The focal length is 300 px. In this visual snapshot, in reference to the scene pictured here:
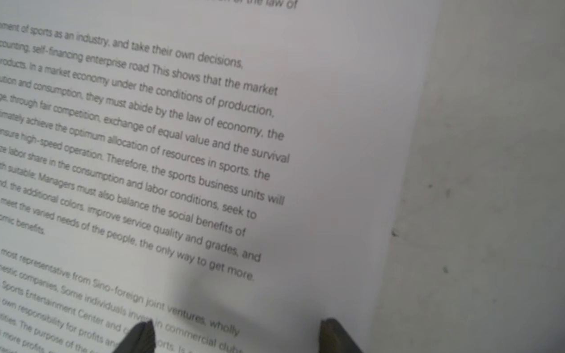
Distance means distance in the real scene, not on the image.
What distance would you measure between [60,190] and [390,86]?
0.394 feet

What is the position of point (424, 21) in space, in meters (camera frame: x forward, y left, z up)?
(0.095, -0.040, 0.042)

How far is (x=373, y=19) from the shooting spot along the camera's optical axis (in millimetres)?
95

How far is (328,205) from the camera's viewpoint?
0.10m

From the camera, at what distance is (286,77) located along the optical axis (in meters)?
0.10

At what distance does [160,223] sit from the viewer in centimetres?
10.2

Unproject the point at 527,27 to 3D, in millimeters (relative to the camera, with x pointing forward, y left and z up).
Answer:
(94, -66, 39)

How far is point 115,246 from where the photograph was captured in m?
0.10

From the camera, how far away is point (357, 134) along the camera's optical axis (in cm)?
9.8

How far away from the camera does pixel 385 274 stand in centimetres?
10.1

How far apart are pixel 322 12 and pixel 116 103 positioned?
75 millimetres

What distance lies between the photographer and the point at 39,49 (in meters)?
0.10

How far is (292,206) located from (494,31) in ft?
0.24

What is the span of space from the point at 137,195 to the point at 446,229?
0.329 ft

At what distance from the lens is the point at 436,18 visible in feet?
0.31

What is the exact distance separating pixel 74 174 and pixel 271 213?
0.245 ft

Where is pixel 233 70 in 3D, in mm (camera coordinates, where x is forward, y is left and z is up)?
(97, 17, 33)

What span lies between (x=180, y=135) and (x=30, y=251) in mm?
76
